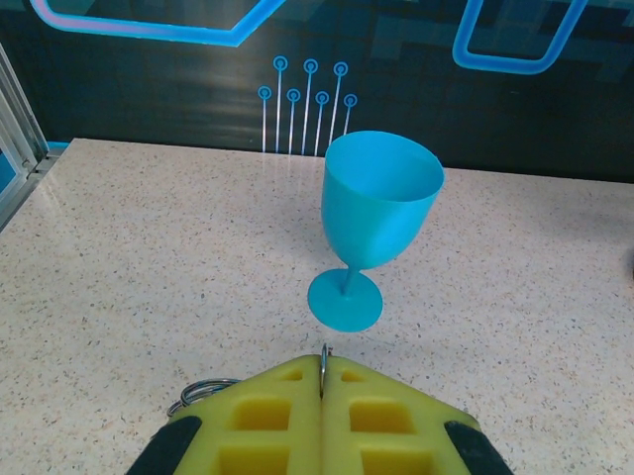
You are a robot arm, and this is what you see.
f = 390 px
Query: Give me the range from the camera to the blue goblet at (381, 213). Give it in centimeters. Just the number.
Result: 24.4
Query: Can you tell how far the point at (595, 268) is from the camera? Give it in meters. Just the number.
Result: 0.453
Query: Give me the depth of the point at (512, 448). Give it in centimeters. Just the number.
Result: 30.5
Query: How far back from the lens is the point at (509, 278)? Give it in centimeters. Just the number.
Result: 42.9
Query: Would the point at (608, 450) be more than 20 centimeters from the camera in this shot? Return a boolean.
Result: true
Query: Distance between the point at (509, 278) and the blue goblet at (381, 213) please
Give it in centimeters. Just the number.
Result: 26.2
